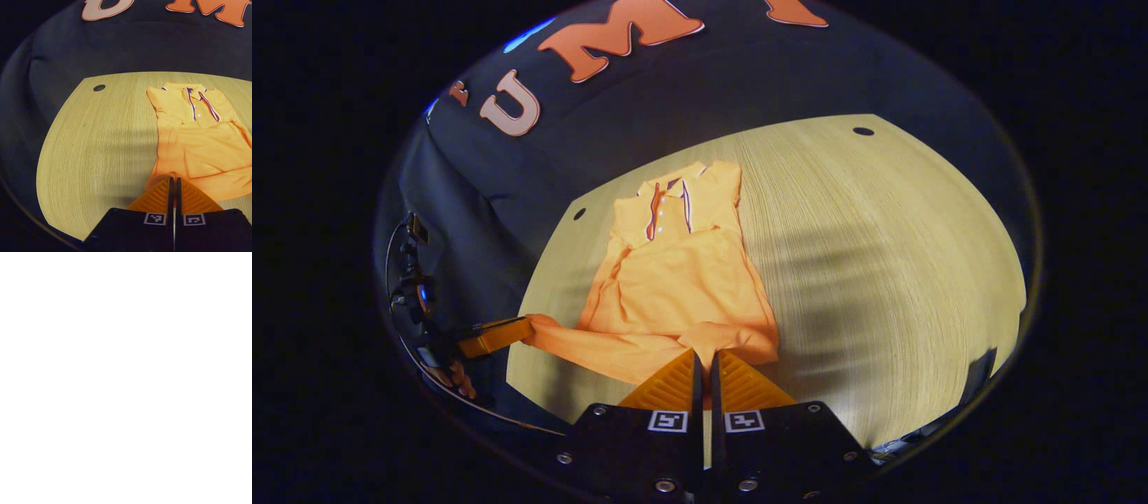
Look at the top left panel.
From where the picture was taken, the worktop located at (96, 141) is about 0.325 m away.
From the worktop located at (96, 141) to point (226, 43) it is 0.709 m.
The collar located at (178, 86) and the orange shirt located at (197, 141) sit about 0.286 m from each other.
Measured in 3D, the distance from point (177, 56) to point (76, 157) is 0.610 m.
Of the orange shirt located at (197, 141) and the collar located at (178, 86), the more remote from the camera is the collar.
